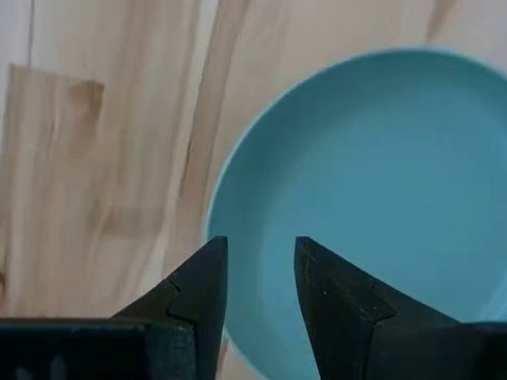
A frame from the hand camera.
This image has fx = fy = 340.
For the fingers to point straight at the teal plate at (397,163), how much horizontal and vertical travel is needed?
A: right: 75 millimetres, up: 9 millimetres B: left: 75 millimetres, up: 9 millimetres
A

Would moving the gripper 40 millimetres in its pointing direction leave it still before the teal plate at (397,163)?
A: No B: Yes
B

